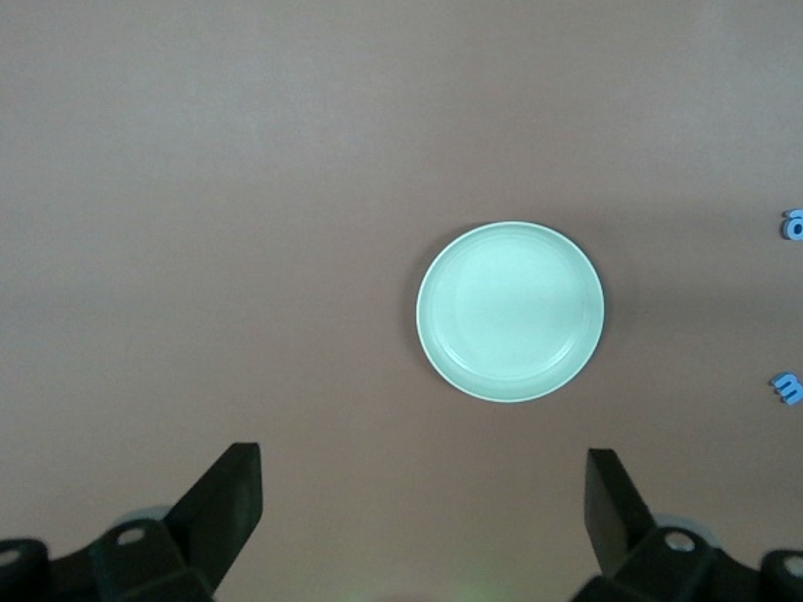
In 3D, how far are the fingertips from the green plate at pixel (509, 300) (mm)? No need to be exact. Just the number. -> 443
